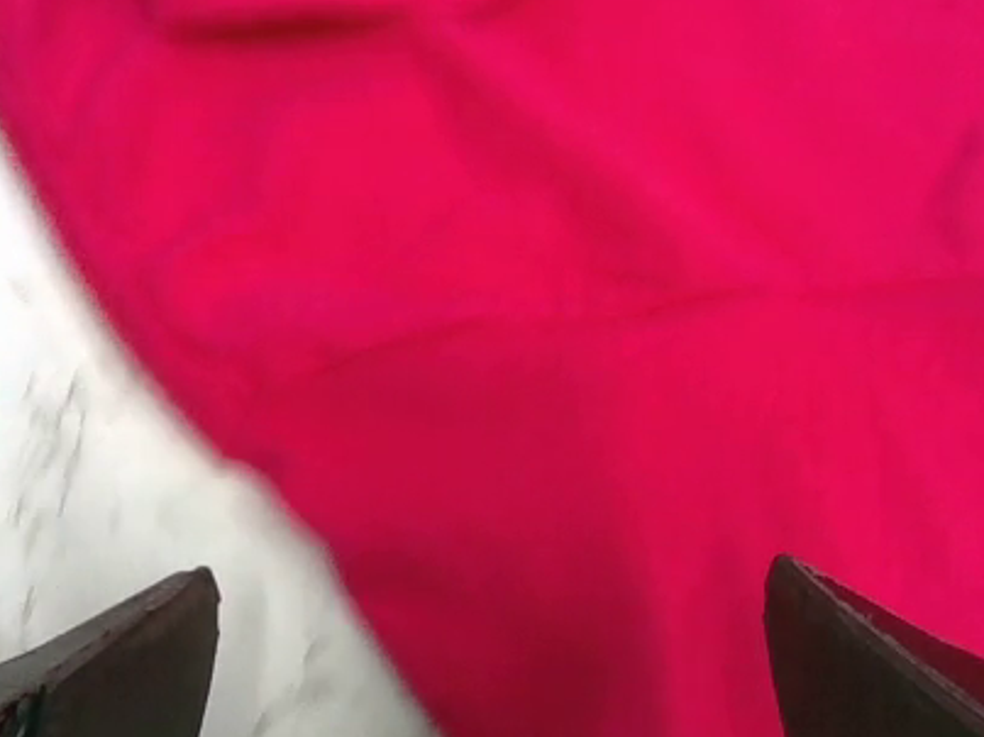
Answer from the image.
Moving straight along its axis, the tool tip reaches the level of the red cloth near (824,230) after 10.1 cm.
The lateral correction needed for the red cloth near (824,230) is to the right.
